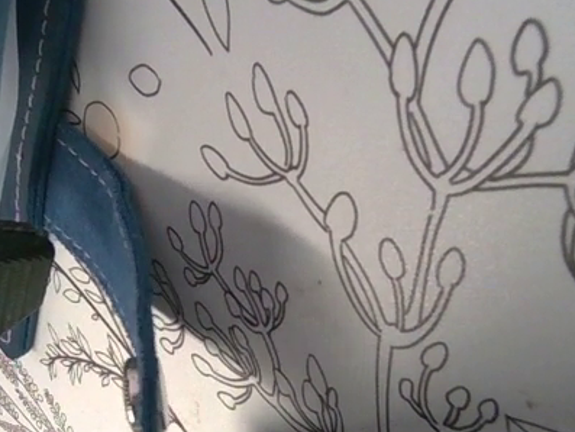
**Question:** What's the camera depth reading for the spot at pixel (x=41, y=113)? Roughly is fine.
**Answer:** 10 centimeters

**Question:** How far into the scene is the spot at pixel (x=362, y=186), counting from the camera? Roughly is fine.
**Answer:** 7 centimeters

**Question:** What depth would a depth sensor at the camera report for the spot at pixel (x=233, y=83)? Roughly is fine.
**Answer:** 8 centimeters

